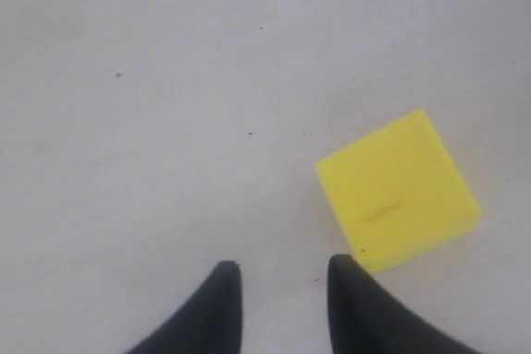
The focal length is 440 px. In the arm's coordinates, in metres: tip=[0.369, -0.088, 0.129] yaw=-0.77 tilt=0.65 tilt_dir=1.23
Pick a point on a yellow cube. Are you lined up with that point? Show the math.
Yellow cube: at (398, 194)
Where the gripper would land if it went straight down: (346, 306)
Offset right in the image: about 0.034 m
Offset up in the image: about 0.057 m
Image right, in the arm's axes = (cos(yaw), sin(yaw)) = (cos(-0.77), sin(-0.77)) = (0.718, -0.696)
Image up, in the arm's axes = (-sin(yaw), cos(yaw)) = (0.696, 0.718)
Move = offset right * image right + offset up * image up = 0.034 * (0.718, -0.696) + 0.057 * (0.696, 0.718) = (0.064, 0.017) m
Target = tip + move = (0.369, -0.088) + (0.064, 0.017) = (0.433, -0.071) m
Distance to move = sqrt(0.064^2 + 0.017^2) = 0.066 m
Lined up (within 0.02 m)? 0.066 >= 0.02, so no
